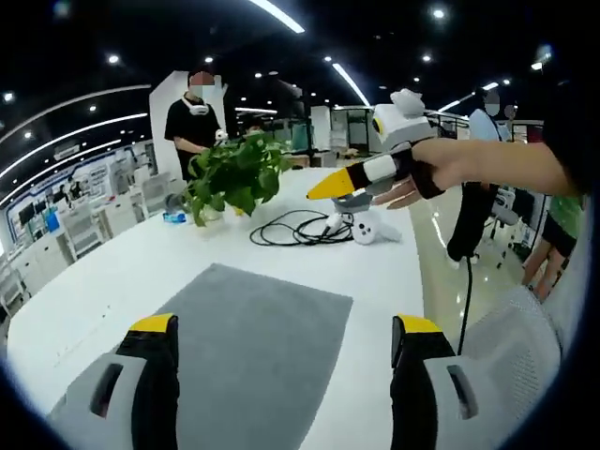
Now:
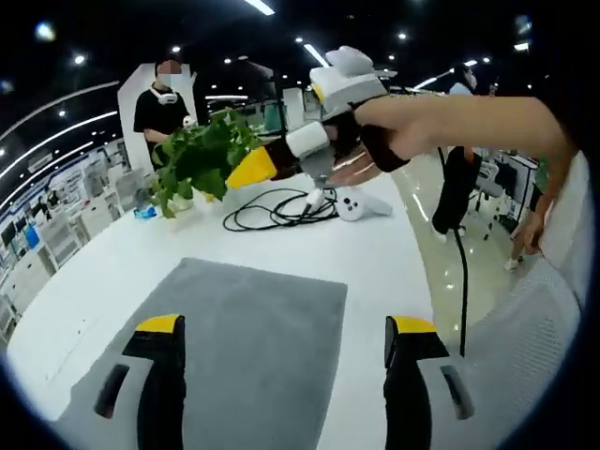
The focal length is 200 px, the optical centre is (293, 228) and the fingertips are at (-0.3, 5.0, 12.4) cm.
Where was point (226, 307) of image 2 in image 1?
[245, 310]
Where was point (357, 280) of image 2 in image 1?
[363, 296]
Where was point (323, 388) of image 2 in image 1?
[319, 387]
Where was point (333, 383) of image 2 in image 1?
[328, 384]
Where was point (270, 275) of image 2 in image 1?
[288, 285]
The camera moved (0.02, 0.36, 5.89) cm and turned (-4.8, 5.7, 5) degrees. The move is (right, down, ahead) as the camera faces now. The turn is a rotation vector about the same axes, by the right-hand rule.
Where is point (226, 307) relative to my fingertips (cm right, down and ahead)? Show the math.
In image 1: (245, 310)
Lens distortion: small
Without the rotation = (245, 310) rotated by (4.8, -5.7, -5) degrees = (232, 298)
Parallax in y = 298 - 307 = -9 px, too small to triangulate
Depth: about 27.3 cm
Right of the camera: about -10.2 cm
Down from the camera: about 12.1 cm
From the fingertips = (right, down, depth) - fingertips = (-10.2, 12.1, 27.3) - (-0.3, 5.0, 12.4) = (-9.9, 7.1, 14.9) cm
Is that point where the fingertips would close? no
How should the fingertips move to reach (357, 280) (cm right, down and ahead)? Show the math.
In image 1: (363, 296)
Lens distortion: too large to triangulate
Depth: about 29.5 cm
Right of the camera: about 10.0 cm
Down from the camera: about 8.3 cm
From the fingertips = (right, down, depth) - fingertips = (10.0, 8.3, 29.5) - (-0.3, 5.0, 12.4) = (10.3, 3.3, 17.1) cm
Is that point where the fingertips would close? no
